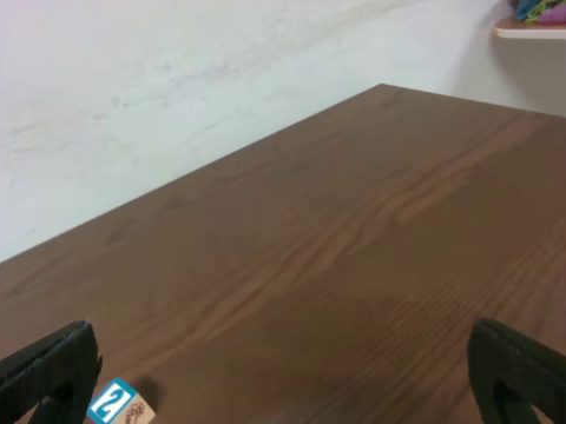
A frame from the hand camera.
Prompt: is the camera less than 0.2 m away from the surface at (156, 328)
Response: no

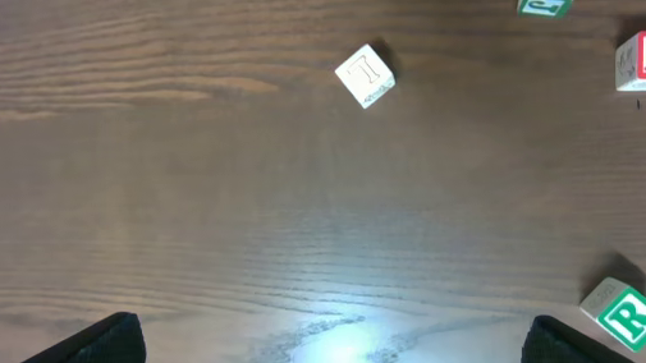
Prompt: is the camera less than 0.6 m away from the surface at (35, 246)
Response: yes

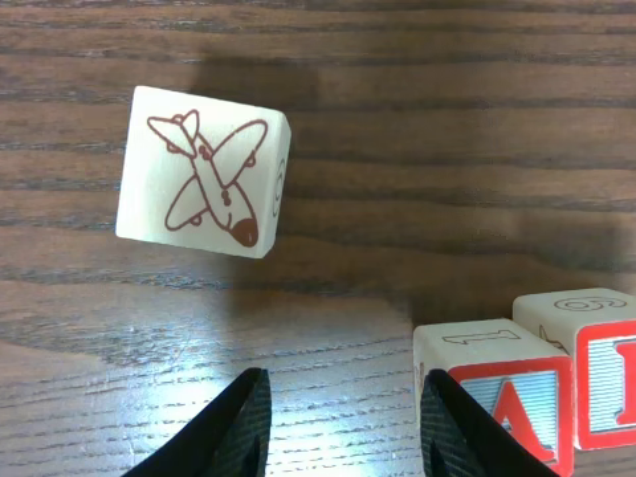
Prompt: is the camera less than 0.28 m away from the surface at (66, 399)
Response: yes

